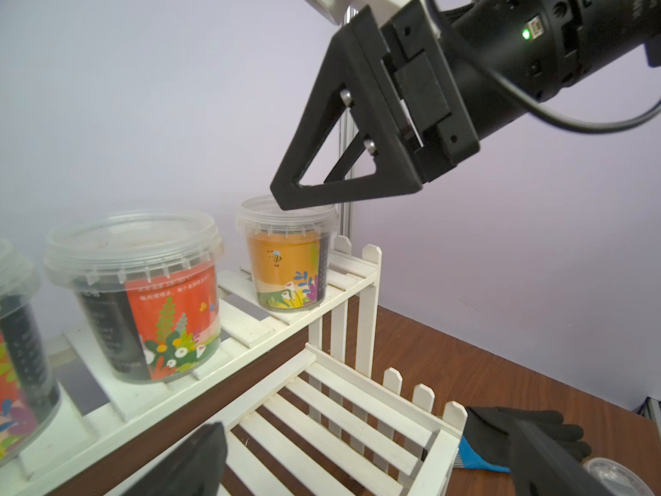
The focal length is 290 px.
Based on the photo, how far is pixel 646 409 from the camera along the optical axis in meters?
0.451

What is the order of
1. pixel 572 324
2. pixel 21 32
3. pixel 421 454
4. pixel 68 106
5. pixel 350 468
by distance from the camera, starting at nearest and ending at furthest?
pixel 350 468 < pixel 421 454 < pixel 21 32 < pixel 68 106 < pixel 572 324

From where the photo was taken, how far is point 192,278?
142 mm

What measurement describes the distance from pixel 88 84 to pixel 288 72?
0.316 metres

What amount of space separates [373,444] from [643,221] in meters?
0.536

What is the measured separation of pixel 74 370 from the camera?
16.5 cm

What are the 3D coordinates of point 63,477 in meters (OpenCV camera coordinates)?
(-0.102, 0.082, 0.116)

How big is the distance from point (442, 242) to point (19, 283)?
0.646 meters

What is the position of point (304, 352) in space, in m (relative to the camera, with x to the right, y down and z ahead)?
(-0.032, 0.127, 0.368)

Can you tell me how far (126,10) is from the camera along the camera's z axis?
1.355 feet

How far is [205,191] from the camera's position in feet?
1.776

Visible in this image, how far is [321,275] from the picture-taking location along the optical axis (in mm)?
207

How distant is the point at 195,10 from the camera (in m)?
0.465

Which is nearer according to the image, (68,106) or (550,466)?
(550,466)

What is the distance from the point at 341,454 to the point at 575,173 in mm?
551

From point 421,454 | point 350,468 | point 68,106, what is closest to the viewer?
point 350,468

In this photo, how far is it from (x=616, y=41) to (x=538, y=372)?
636 millimetres

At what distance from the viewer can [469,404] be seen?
1.519 feet

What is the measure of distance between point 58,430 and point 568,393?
678 millimetres

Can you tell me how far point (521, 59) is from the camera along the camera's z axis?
133 millimetres

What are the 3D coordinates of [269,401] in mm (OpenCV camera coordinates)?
(-65, 157, 314)

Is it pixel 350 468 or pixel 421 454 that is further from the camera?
pixel 421 454

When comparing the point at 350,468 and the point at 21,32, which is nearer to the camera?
the point at 350,468
